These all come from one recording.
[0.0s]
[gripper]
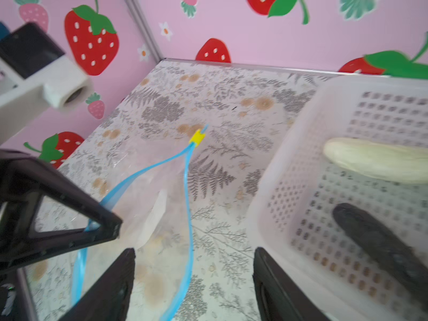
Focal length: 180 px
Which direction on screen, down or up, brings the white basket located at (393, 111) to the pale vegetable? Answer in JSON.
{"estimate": "down"}
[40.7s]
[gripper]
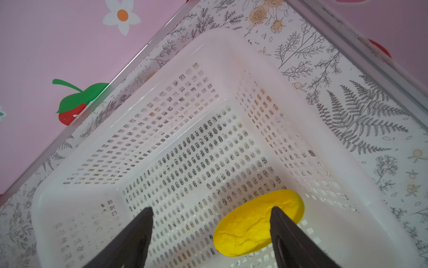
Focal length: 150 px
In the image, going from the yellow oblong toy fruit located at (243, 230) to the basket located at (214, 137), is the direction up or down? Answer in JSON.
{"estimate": "up"}
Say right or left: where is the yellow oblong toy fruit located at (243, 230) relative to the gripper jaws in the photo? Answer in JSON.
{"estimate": "right"}
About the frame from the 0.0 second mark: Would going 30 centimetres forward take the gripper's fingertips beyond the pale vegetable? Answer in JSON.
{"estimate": true}
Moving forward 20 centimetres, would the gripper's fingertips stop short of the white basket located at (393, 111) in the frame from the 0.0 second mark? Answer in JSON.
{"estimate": false}
